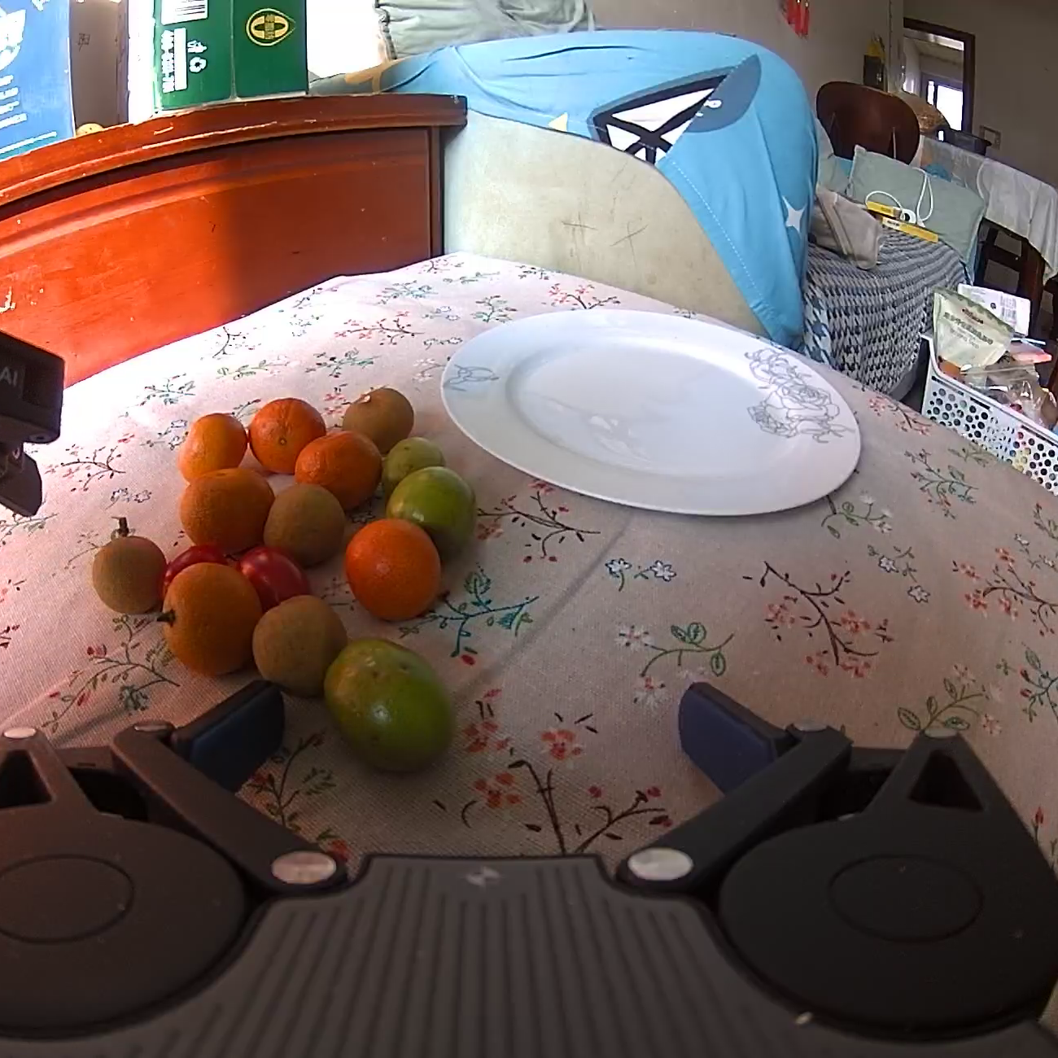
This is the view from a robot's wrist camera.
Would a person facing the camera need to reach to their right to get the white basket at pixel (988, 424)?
no
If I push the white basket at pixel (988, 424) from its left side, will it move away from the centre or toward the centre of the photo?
away from the centre
